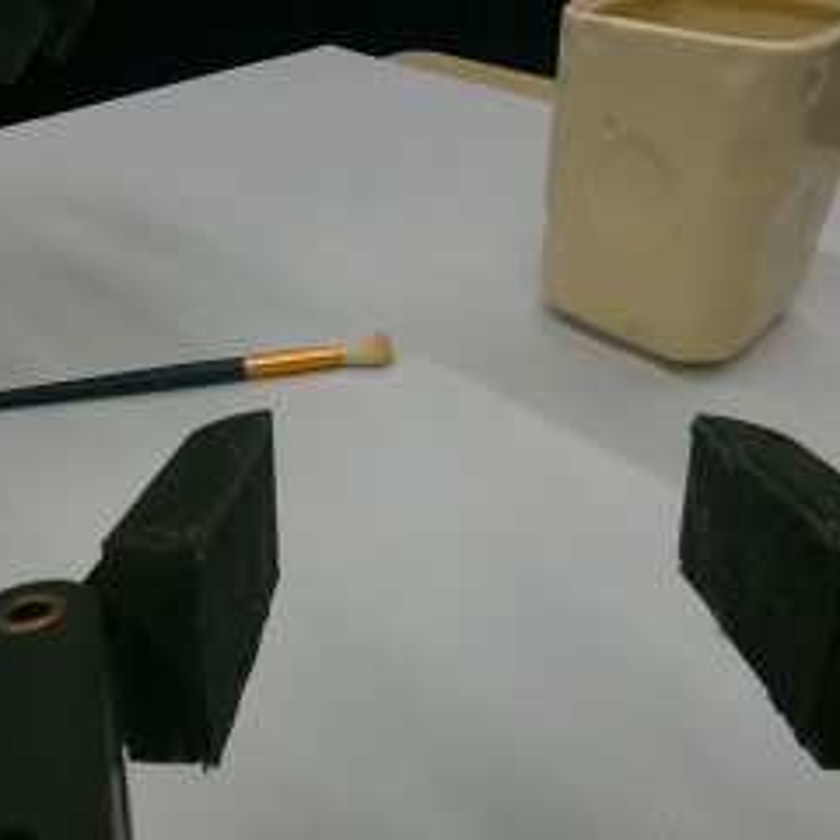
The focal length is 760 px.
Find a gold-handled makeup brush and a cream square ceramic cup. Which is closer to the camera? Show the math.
Gold-handled makeup brush: at (369, 351), depth ≈ 27.2 cm
Cream square ceramic cup: at (712, 89), depth ≈ 20.6 cm
Depths: 20.6 < 27.2
Answer: cream square ceramic cup
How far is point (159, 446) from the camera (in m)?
0.245
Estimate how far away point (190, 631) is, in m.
0.069
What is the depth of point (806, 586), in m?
0.077
